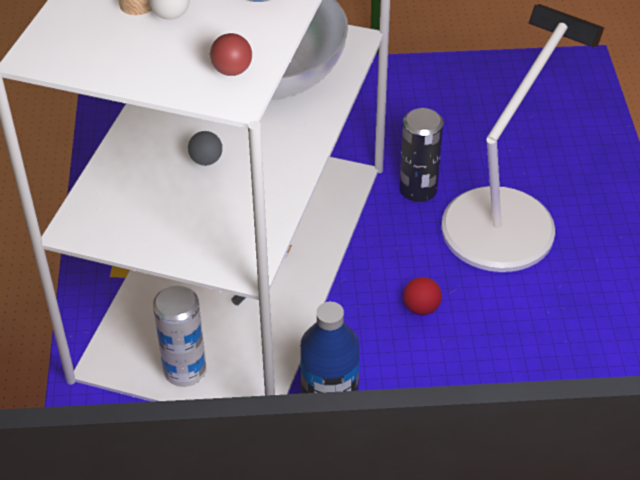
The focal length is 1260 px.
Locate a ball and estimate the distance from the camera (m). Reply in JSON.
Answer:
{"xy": [422, 296], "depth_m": 1.580}

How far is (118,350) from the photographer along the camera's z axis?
1.57 m

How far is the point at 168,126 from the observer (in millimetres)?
1495

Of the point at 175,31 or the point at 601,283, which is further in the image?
the point at 601,283

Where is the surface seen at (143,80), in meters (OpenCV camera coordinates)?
(-0.165, -0.149, 1.180)

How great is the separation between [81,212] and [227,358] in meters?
0.28

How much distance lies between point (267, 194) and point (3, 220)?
4.560ft

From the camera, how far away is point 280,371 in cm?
154.7

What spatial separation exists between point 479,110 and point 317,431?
2.965 ft

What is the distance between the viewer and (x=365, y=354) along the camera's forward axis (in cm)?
157.2

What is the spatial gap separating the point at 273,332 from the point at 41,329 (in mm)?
1001

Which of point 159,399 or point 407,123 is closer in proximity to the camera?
point 159,399

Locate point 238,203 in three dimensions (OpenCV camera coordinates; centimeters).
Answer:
(-9.1, -4.1, 140.7)

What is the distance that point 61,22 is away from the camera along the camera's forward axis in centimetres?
124.1

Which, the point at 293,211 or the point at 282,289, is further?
the point at 282,289

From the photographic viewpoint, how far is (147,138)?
148.1 centimetres

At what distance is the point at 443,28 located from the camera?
10.191 ft

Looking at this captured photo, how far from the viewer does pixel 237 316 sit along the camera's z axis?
160.7 cm
